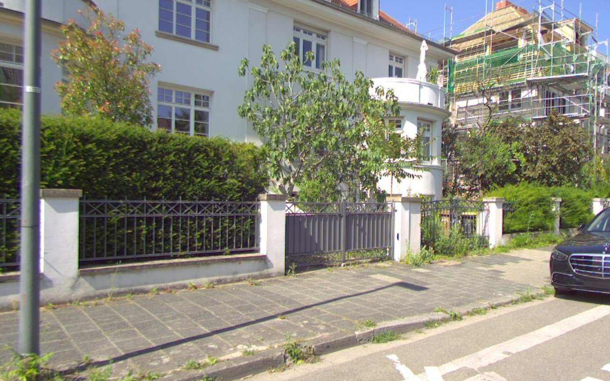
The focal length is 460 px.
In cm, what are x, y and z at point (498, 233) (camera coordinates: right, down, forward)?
(530, 112, 1229)

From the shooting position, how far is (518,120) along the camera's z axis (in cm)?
2409

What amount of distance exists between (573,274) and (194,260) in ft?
19.1

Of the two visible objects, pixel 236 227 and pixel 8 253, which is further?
pixel 236 227

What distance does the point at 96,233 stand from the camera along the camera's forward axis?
21.3 ft

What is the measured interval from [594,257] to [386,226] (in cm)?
410

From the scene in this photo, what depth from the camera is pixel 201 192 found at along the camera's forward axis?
737 cm

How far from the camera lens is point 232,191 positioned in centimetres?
763

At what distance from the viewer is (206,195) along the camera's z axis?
745 cm

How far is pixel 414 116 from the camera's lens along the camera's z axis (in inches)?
719

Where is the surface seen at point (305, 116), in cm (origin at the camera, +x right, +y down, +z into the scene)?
(2, -187, 1215)

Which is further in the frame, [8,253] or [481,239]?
[481,239]

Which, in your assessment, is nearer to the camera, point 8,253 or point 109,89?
point 8,253

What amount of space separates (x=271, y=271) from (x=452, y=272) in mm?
3522

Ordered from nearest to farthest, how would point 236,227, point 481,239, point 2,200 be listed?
point 2,200 < point 236,227 < point 481,239

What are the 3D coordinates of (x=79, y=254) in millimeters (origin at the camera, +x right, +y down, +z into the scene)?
(-3007, 826, 6351)

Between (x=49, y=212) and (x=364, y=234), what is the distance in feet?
18.5

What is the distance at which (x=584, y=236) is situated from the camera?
7.40 metres

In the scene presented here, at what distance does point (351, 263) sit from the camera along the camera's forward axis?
914cm

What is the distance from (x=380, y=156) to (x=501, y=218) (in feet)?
12.2

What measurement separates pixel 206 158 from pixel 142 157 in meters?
0.99

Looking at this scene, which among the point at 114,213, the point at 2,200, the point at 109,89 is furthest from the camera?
the point at 109,89

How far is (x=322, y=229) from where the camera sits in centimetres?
877
